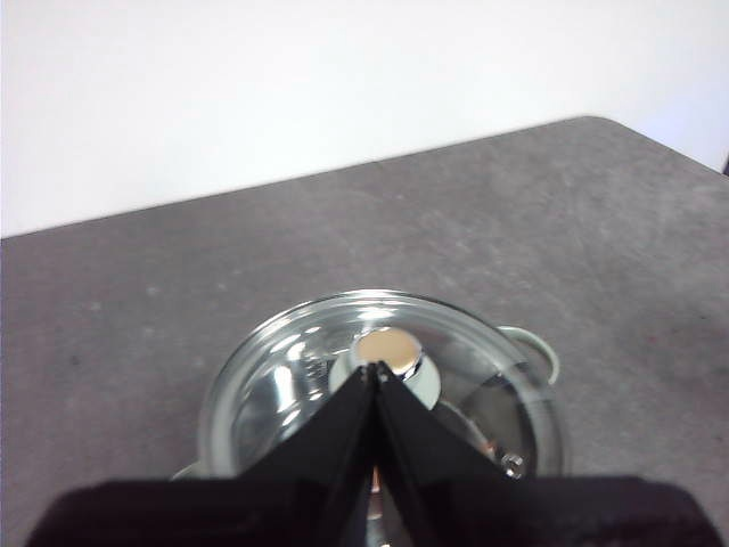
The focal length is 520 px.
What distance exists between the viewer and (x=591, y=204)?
32.92 inches

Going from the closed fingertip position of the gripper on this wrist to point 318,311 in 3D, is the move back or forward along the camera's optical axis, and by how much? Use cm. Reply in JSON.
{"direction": "forward", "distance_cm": 28.6}

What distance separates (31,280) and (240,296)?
0.858 ft

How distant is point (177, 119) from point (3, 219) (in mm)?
263

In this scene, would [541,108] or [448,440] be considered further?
[541,108]

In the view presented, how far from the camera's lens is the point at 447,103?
0.917m

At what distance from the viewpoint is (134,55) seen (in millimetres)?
647

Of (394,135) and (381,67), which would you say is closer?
(381,67)

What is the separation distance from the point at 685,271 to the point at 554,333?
24.5 centimetres

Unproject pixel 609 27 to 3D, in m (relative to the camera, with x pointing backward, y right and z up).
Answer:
(-0.986, 0.449, 0.468)

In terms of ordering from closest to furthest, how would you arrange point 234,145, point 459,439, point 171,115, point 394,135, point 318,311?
point 459,439
point 318,311
point 171,115
point 234,145
point 394,135

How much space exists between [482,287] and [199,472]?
43.8 cm

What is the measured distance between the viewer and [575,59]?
99.8cm

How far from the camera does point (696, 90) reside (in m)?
1.241

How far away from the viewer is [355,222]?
0.770 meters

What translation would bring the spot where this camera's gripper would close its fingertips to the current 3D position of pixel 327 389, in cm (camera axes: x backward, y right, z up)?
(-31.2, -3.9, -7.2)

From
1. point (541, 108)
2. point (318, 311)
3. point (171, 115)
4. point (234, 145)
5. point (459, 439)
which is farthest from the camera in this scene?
point (541, 108)

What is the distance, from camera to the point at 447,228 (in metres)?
0.770

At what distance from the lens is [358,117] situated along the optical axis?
2.790ft

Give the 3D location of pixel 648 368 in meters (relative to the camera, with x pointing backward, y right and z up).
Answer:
(-0.572, 0.303, -0.104)

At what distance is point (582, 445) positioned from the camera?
49.4cm

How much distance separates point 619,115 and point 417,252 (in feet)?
2.391

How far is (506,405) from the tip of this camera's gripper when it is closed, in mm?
291

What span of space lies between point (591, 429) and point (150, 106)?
2.162 feet

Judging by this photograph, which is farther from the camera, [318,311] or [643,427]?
[643,427]

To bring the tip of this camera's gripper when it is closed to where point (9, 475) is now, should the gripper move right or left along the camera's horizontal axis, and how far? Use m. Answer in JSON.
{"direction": "left", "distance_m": 0.314}

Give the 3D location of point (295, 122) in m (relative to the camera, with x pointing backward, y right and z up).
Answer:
(-0.803, -0.120, 0.235)
